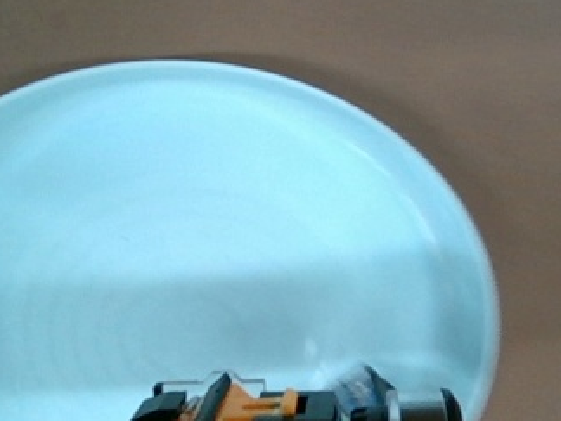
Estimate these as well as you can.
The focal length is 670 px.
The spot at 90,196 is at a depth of 0.198 m.
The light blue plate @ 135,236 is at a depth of 0.203 m.
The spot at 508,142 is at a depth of 0.200 m.
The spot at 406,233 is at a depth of 0.204 m.
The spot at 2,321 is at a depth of 0.212 m.
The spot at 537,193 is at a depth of 0.208 m.
